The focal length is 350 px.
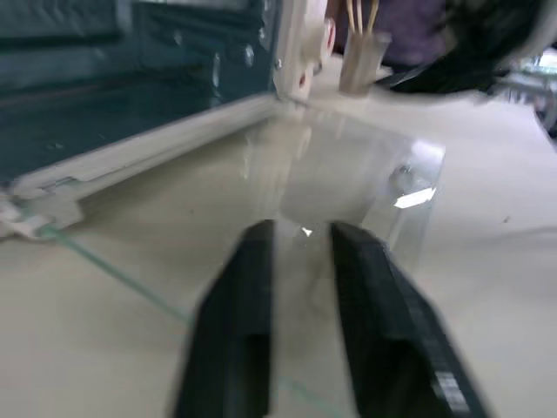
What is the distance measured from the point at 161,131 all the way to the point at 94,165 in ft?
0.19

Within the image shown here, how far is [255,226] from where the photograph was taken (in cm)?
8.8

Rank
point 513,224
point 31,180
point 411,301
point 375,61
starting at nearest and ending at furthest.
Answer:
1. point 411,301
2. point 31,180
3. point 513,224
4. point 375,61

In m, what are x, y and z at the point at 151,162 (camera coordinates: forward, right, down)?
(0.231, -0.085, -0.032)

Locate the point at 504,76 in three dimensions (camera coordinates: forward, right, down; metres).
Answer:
(0.203, 0.135, -0.081)

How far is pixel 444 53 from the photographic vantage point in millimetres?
211

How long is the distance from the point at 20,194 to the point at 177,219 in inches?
3.13

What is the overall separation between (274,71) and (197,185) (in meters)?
0.17

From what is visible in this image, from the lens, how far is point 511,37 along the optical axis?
7.49 inches

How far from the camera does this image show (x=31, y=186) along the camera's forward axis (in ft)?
0.54

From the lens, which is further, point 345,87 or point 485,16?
point 345,87

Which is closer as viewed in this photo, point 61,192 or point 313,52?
point 61,192

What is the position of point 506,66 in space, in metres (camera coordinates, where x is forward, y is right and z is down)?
(0.198, 0.133, -0.084)

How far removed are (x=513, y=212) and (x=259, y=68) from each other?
273 mm

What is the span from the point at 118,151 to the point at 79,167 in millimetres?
26

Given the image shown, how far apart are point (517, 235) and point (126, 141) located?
0.29 m

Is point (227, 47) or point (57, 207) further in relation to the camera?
point (227, 47)

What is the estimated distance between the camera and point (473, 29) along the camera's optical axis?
7.79 inches

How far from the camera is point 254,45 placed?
13.48 inches

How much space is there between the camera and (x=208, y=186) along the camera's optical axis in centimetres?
24.5

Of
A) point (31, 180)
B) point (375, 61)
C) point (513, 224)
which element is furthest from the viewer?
point (375, 61)

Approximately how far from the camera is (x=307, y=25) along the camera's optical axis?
0.34 meters

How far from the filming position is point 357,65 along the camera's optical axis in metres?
0.49
